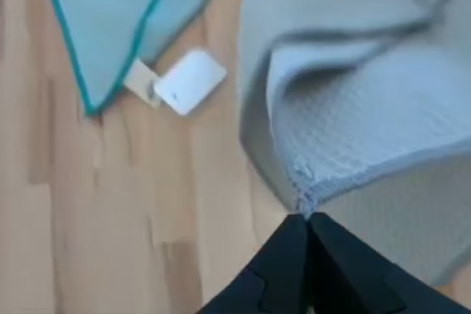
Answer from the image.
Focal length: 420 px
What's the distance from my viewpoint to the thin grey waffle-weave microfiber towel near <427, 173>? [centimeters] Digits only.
26.6
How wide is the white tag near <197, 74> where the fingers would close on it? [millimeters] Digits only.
49
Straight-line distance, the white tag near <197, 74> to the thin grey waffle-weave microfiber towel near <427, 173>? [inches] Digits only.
7.2
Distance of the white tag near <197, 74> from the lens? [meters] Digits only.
0.327
